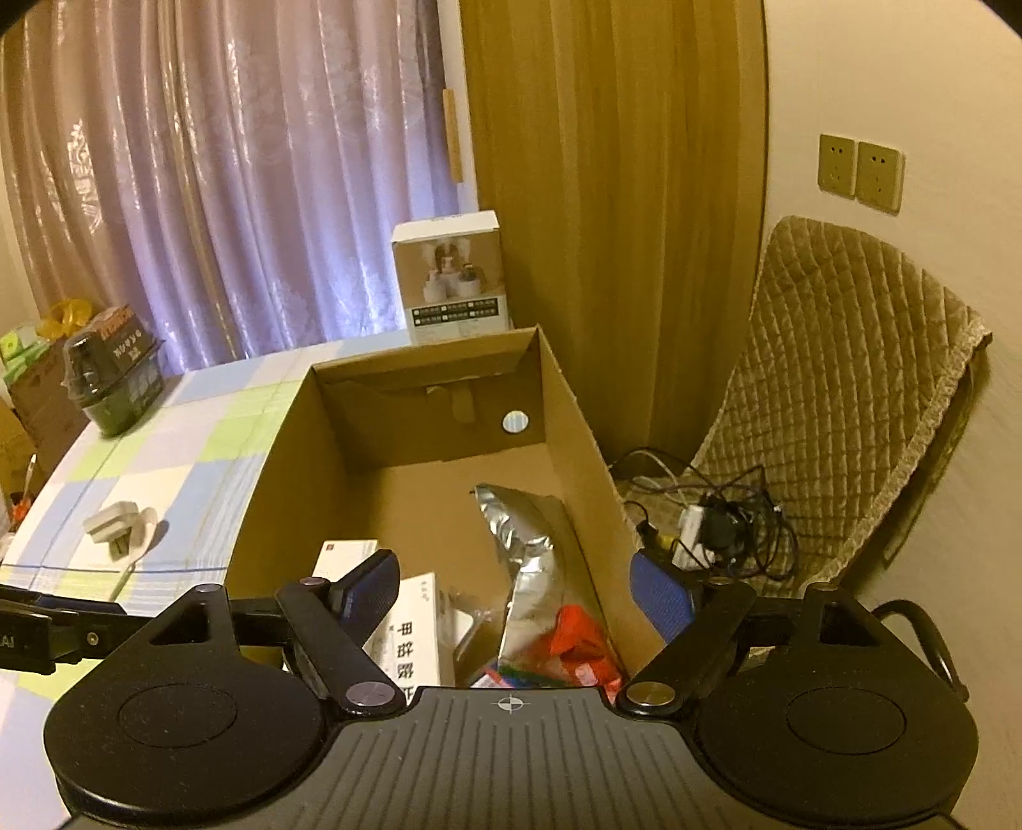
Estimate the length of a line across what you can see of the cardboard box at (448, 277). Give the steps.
Actual span ≈ 12.9 cm
Endpoints: (399, 285), (503, 269)
Span in pixels = sqrt((503 - 399)^2 + (285 - 269)^2) = 105 px
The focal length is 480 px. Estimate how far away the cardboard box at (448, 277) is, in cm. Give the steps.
Distance from the camera = focal length * actual span / span in pixels = 480 * 12.9 / 105 = 59.0 cm
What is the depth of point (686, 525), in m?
0.70
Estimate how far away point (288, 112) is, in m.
1.12
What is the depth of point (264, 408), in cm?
60.6
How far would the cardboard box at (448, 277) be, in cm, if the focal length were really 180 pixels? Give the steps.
Distance from the camera = focal length * actual span / span in pixels = 180 * 12.9 / 105 = 22.1 cm
